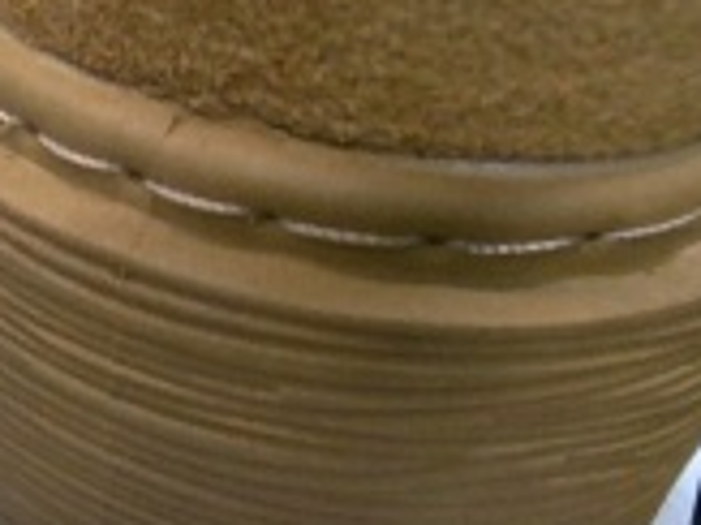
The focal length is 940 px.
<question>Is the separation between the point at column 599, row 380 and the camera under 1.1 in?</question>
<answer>No</answer>
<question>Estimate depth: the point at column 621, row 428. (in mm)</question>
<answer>Relative to the camera, the point at column 621, row 428 sits at a depth of 71 mm.</answer>
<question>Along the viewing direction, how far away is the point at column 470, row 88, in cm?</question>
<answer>The point at column 470, row 88 is at a depth of 6.0 cm.</answer>
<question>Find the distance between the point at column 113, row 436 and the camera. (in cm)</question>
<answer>From the lens, the point at column 113, row 436 is about 6.7 cm away.</answer>
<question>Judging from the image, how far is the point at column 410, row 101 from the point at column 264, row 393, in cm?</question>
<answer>A string stretched from the point at column 410, row 101 to the point at column 264, row 393 would measure 2.1 cm.</answer>
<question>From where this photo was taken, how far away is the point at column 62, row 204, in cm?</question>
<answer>From where the picture was taken, the point at column 62, row 204 is about 6.4 cm away.</answer>
